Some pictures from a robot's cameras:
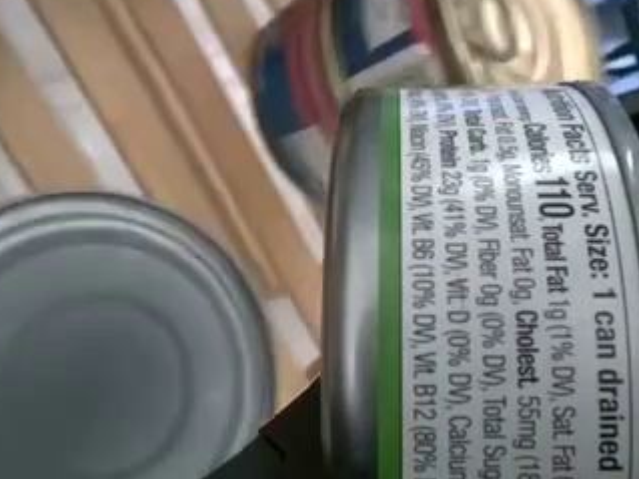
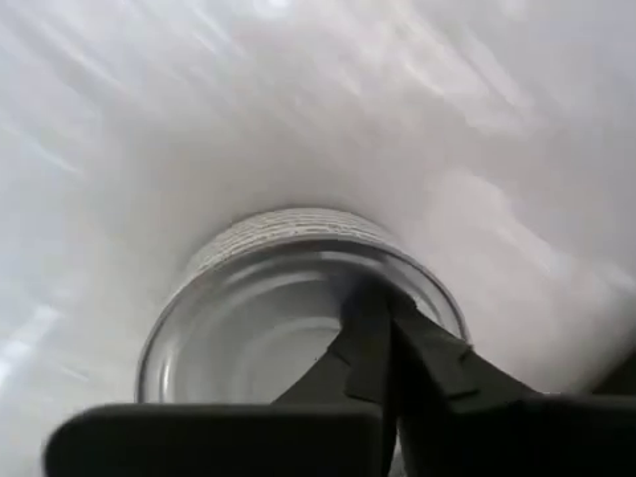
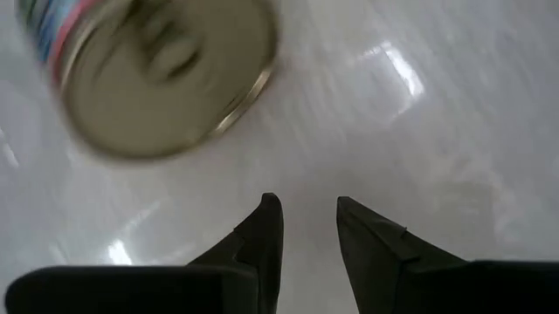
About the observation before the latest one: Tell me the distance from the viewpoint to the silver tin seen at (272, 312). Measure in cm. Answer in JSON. {"answer_cm": 11.5}
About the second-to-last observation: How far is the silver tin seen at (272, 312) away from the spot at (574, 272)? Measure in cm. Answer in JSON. {"answer_cm": 10.6}
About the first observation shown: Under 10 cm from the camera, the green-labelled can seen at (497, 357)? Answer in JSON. {"answer": true}
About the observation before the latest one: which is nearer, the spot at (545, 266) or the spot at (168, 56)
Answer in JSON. {"answer": "spot at (168, 56)"}
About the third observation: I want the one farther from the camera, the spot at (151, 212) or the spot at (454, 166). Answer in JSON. {"answer": "spot at (151, 212)"}
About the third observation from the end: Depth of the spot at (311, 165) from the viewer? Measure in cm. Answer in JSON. {"answer_cm": 21.7}
